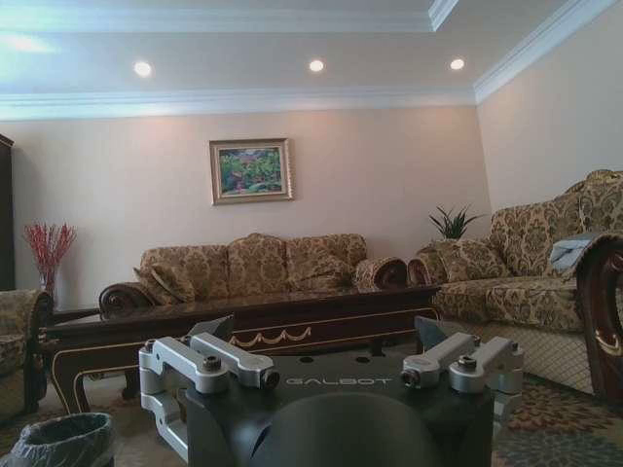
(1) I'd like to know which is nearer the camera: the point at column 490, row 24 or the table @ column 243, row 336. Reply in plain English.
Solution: Looking at the point at column 490, row 24 and the table @ column 243, row 336, what sits nearer the lens is the table @ column 243, row 336.
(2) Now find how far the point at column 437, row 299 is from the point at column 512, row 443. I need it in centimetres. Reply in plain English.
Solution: The 3D distance between the point at column 512, row 443 and the point at column 437, row 299 comes to 119 cm.
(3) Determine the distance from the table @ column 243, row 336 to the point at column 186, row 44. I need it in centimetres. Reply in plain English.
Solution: The vector from the table @ column 243, row 336 to the point at column 186, row 44 has a length of 239 cm.
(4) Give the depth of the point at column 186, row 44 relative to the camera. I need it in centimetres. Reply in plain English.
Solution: The point at column 186, row 44 sits 287 cm from the camera.
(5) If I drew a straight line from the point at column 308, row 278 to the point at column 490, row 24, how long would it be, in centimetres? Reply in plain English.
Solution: The Euclidean distance from the point at column 308, row 278 to the point at column 490, row 24 measures 252 cm.
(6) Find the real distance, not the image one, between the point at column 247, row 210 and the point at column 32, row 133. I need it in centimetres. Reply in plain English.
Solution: A string stretched from the point at column 247, row 210 to the point at column 32, row 133 would measure 203 cm.
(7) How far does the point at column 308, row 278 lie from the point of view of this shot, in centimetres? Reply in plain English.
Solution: The range from the camera to the point at column 308, row 278 is 315 cm.
